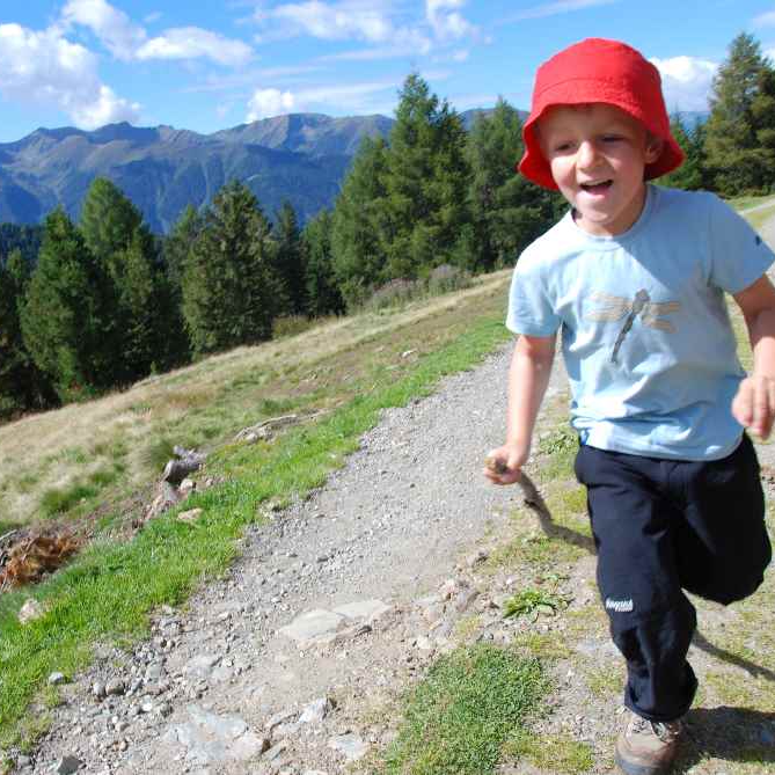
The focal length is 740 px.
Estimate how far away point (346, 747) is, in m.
3.05
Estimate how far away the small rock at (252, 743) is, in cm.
321.7
